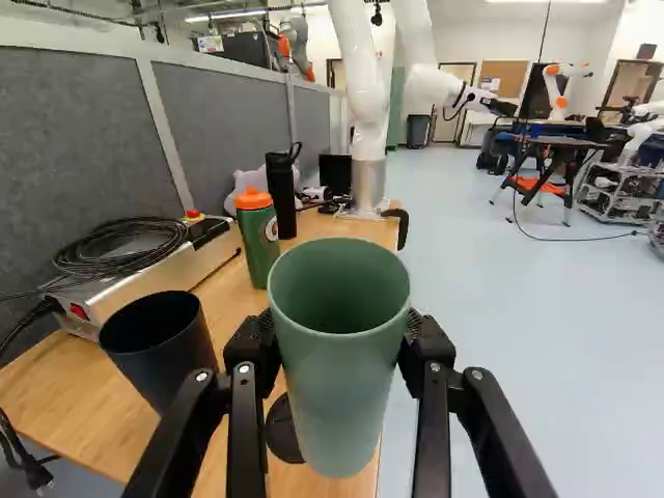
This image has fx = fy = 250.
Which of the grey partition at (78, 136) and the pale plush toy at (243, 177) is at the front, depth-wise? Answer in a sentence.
Looking at the grey partition at (78, 136) and the pale plush toy at (243, 177), what sits nearer the lens is the grey partition.
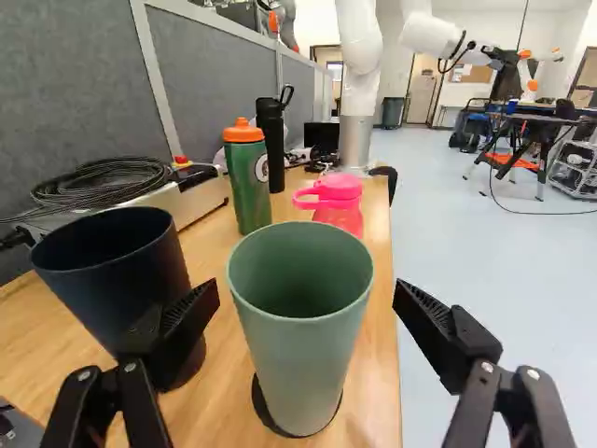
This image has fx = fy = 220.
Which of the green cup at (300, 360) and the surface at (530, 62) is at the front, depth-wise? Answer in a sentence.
Looking at the green cup at (300, 360) and the surface at (530, 62), what sits nearer the lens is the green cup at (300, 360).
